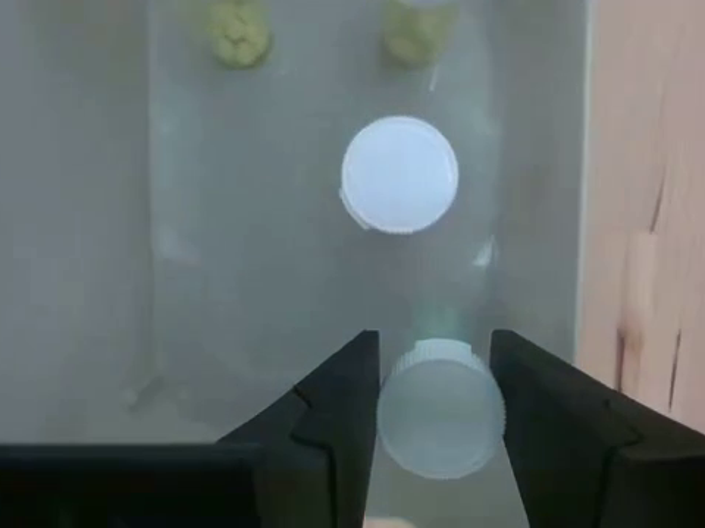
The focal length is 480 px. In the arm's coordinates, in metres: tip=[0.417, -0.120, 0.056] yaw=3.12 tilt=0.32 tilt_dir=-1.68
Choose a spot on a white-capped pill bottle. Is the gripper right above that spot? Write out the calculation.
White-capped pill bottle: at (436, 418)
Spot straight below the gripper: (436, 346)
Gap right in the image ≈ -0.002 m
Gap up in the image ≈ -0.010 m
Image right, in the arm's axes = (cos(yaw), sin(yaw)) = (cos(3.12), sin(3.12)) = (-1.000, 0.022)
Image up, in the arm's axes = (-sin(yaw), cos(yaw)) = (-0.022, -1.000)
Move = gap right * image right + gap up * image up = -0.002 * (-1.000, 0.022) + (-0.010) * (-0.022, -1.000) = (0.002, 0.010) m
New position = tip + move = (0.417, -0.120) + (0.002, 0.010) = (0.419, -0.110) m
Length of the move = sqrt(0.002^2 + 0.010^2) = 0.010 m
Lined up (within 0.02 m)? 0.010 < 0.02, so yes
